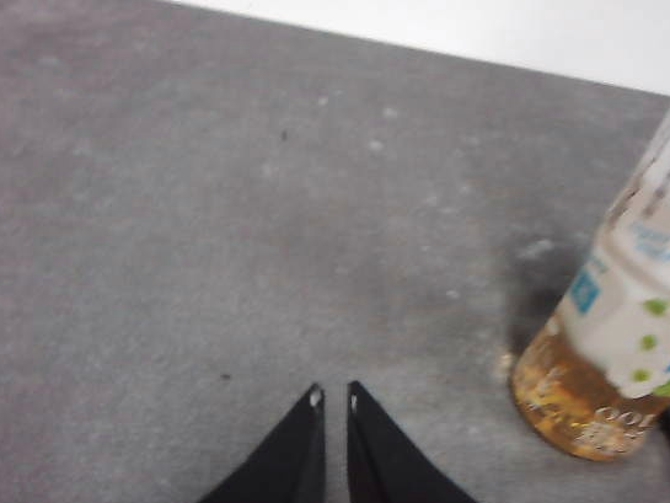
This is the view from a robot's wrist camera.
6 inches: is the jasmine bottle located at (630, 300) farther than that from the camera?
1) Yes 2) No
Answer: 1
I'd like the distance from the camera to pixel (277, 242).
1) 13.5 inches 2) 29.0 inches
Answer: 1
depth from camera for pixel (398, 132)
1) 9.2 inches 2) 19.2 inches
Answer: 2
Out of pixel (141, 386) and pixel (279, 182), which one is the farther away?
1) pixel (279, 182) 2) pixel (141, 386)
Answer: 1
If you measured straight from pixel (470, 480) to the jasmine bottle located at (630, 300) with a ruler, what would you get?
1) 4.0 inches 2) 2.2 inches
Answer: 1
